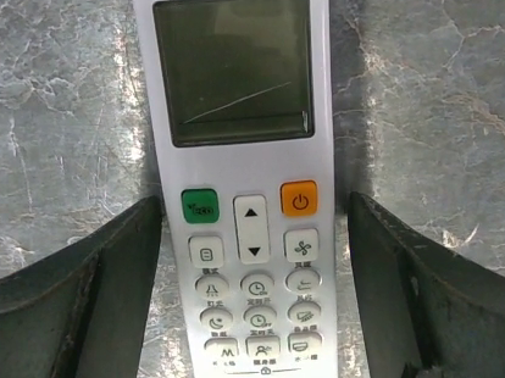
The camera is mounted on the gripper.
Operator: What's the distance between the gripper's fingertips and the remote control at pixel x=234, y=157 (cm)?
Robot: 2.9
